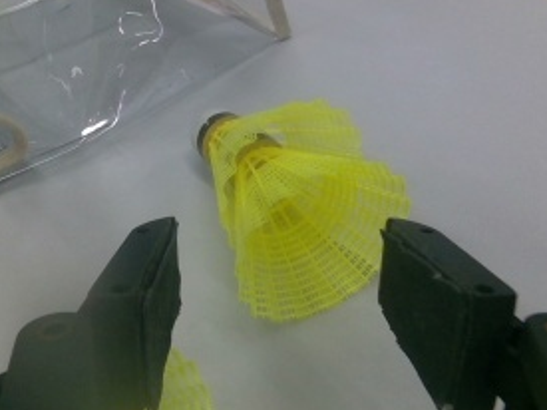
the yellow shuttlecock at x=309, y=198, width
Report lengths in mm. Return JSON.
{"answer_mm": 63}
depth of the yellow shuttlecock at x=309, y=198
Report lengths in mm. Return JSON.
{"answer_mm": 178}
